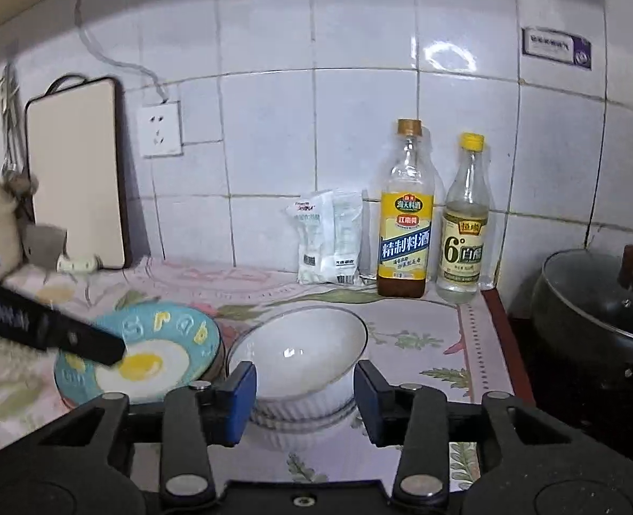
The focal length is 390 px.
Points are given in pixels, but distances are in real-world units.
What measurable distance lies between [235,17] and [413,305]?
0.52 m

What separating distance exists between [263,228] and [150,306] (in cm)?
25.0

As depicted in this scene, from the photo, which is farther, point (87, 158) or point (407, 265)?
point (87, 158)

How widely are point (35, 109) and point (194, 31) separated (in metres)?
0.40

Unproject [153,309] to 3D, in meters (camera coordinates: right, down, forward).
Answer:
(-0.213, 0.066, 0.486)

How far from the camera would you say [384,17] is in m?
0.49

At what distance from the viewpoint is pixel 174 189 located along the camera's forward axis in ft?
2.21

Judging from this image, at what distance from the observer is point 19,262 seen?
0.72 metres

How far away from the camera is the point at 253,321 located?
541mm

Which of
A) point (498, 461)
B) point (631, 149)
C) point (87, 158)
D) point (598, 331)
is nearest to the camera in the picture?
point (498, 461)

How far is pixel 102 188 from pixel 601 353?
2.642 feet

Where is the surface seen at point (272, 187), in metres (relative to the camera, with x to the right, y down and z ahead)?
(-0.072, -0.115, 0.637)

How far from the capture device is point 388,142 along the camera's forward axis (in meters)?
0.57

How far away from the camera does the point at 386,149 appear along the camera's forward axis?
0.57 metres

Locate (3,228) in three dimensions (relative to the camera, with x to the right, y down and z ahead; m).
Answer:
(-0.672, -0.073, 0.656)

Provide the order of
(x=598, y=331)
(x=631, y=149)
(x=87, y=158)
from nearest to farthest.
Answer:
(x=598, y=331) → (x=631, y=149) → (x=87, y=158)

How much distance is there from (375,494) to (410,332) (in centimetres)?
47.4

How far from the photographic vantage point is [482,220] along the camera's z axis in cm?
52.5

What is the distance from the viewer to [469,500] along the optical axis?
50mm

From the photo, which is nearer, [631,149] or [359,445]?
[359,445]

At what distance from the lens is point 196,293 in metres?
0.61

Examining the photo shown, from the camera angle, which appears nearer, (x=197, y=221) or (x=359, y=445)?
(x=359, y=445)

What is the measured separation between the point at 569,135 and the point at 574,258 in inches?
7.40
